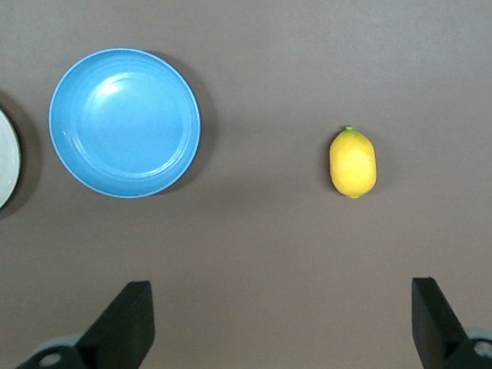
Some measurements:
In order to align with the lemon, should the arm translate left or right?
Right.
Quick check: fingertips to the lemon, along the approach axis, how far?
391 millimetres.
